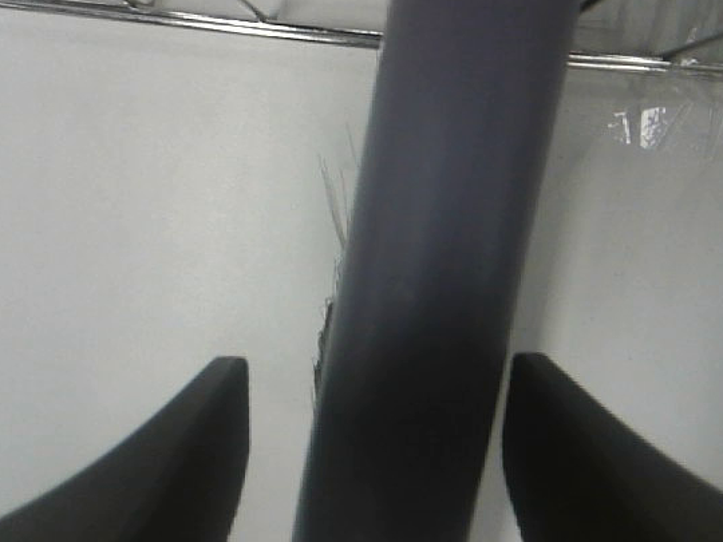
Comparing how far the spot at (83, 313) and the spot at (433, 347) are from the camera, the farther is the spot at (83, 313).
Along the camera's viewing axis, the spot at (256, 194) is 20.1 centimetres out.
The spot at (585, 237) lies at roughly 19.5 centimetres from the camera.
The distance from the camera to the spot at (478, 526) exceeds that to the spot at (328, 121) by 3.1 centimetres.
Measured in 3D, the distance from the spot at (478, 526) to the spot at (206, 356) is 10.4 centimetres.
